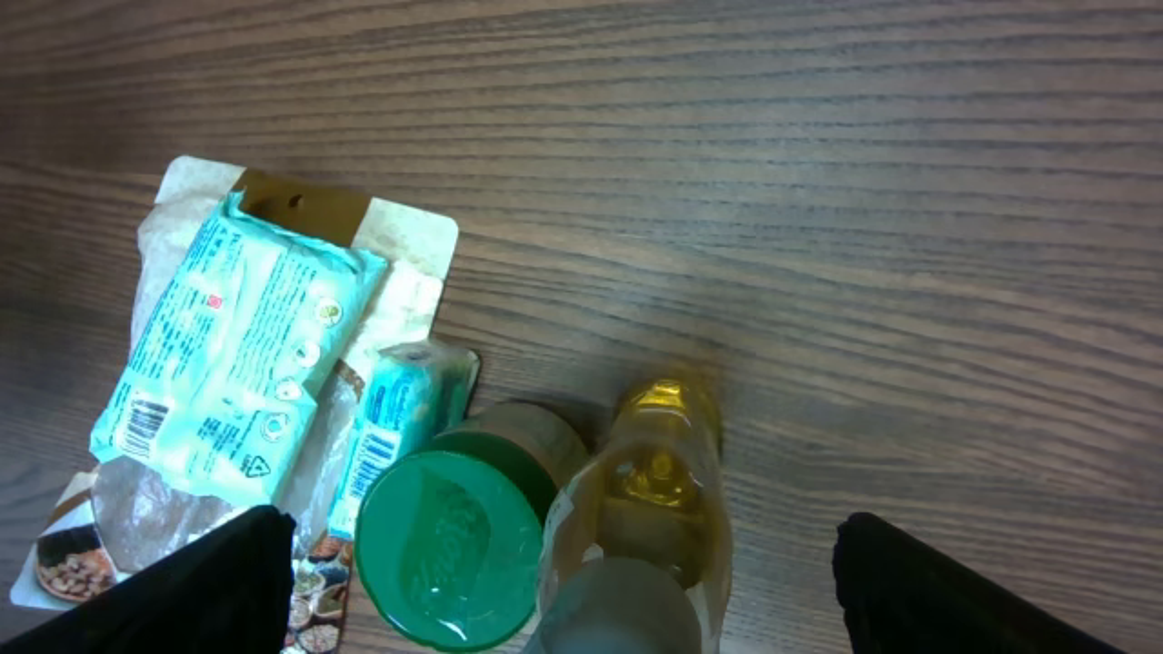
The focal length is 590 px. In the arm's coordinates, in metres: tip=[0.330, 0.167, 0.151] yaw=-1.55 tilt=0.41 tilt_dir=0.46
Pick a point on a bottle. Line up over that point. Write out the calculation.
Bottle: at (636, 553)
Where the gripper would land: (604, 476)
Error right in the image ≈ 0.009 m
Error up in the image ≈ -0.008 m
Image right, in the arm's axes = (cos(yaw), sin(yaw)) = (cos(-1.55), sin(-1.55)) = (0.021, -1.000)
Image up, in the arm's axes = (-sin(yaw), cos(yaw)) = (1.000, 0.021)
Move = error right * image right + error up * image up = 0.009 * (0.021, -1.000) + (-0.008) * (1.000, 0.021) = (-0.008, -0.009) m
New position = tip + move = (0.330, 0.167) + (-0.008, -0.009) = (0.322, 0.158) m
Length of the move = sqrt((-0.008)^2 + (-0.009)^2) = 0.012 m
Lined up before moving (within 0.02 m)? 0.012 < 0.02, so yes
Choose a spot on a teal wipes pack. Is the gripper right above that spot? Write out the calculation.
Teal wipes pack: at (208, 415)
Where the gripper would land: (604, 476)
Error right in the image ≈ -0.178 m
Error up in the image ≈ -0.012 m (measured parallel to the ground, though from here the point appears above the landing spot)
Image right, in the arm's axes = (cos(yaw), sin(yaw)) = (cos(-1.55), sin(-1.55)) = (0.021, -1.000)
Image up, in the arm's axes = (-sin(yaw), cos(yaw)) = (1.000, 0.021)
Move = error right * image right + error up * image up = -0.178 * (0.021, -1.000) + (-0.012) * (1.000, 0.021) = (-0.016, 0.178) m
New position = tip + move = (0.330, 0.167) + (-0.016, 0.178) = (0.314, 0.345) m
Length of the move = sqrt((-0.016)^2 + 0.178^2) = 0.179 m
Lined up (within 0.02 m)? 0.179 >= 0.02, so no
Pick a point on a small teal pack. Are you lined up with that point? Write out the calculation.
Small teal pack: at (413, 406)
Where the gripper would land: (604, 476)
Error right in the image ≈ -0.082 m
Error up in the image ≈ -0.002 m
Image right, in the arm's axes = (cos(yaw), sin(yaw)) = (cos(-1.55), sin(-1.55)) = (0.021, -1.000)
Image up, in the arm's axes = (-sin(yaw), cos(yaw)) = (1.000, 0.021)
Move = error right * image right + error up * image up = -0.082 * (0.021, -1.000) + (-0.002) * (1.000, 0.021) = (-0.004, 0.082) m
New position = tip + move = (0.330, 0.167) + (-0.004, 0.082) = (0.326, 0.249) m
Length of the move = sqrt((-0.004)^2 + 0.082^2) = 0.082 m
Lined up (within 0.02 m)? 0.082 >= 0.02, so no
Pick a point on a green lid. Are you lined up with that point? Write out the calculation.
Green lid: at (446, 527)
Where the gripper would land: (604, 476)
Error right in the image ≈ -0.056 m
Error up in the image ≈ -0.034 m
Image right, in the arm's axes = (cos(yaw), sin(yaw)) = (cos(-1.55), sin(-1.55)) = (0.021, -1.000)
Image up, in the arm's axes = (-sin(yaw), cos(yaw)) = (1.000, 0.021)
Move = error right * image right + error up * image up = -0.056 * (0.021, -1.000) + (-0.034) * (1.000, 0.021) = (-0.035, 0.055) m
New position = tip + move = (0.330, 0.167) + (-0.035, 0.055) = (0.295, 0.222) m
Length of the move = sqrt((-0.035)^2 + 0.055^2) = 0.065 m
Lined up (within 0.02 m)? 0.065 >= 0.02, so no
